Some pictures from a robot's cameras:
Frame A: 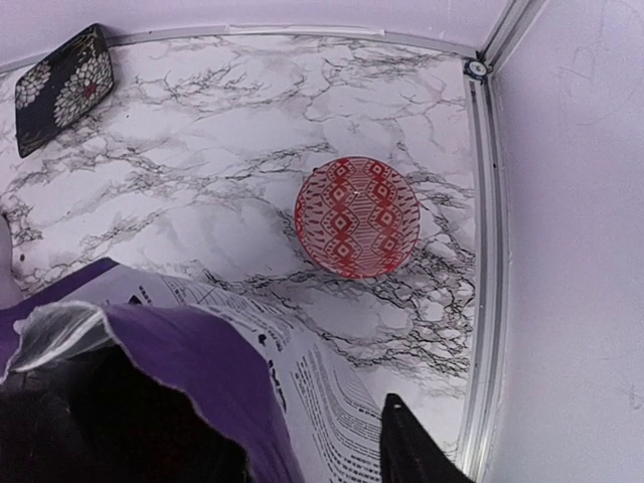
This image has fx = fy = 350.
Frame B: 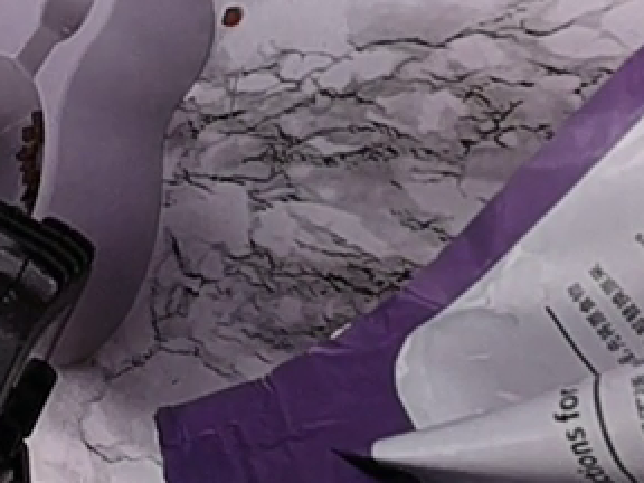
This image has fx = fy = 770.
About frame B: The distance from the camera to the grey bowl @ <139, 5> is 30.5 cm.
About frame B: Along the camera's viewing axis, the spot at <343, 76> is 29.7 cm out.
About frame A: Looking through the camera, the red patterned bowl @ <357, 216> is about 36.4 cm away.
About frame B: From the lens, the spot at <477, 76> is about 27.0 cm away.
